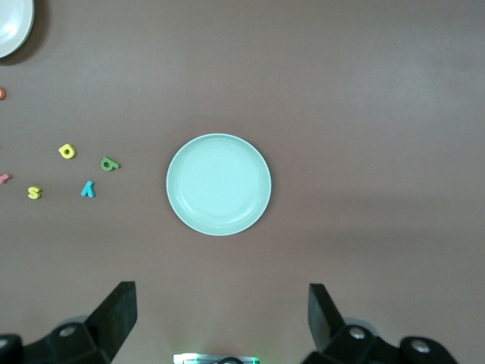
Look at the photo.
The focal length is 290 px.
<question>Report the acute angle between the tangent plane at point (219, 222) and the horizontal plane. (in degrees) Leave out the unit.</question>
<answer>24</answer>
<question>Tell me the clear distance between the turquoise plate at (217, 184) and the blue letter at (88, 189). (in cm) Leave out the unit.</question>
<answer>15</answer>
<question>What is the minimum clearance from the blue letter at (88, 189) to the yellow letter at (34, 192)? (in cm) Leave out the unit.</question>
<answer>8</answer>
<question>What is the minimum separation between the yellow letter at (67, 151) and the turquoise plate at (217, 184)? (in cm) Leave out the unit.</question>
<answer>19</answer>
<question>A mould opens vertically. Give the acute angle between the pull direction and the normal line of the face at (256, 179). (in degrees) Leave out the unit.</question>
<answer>20</answer>
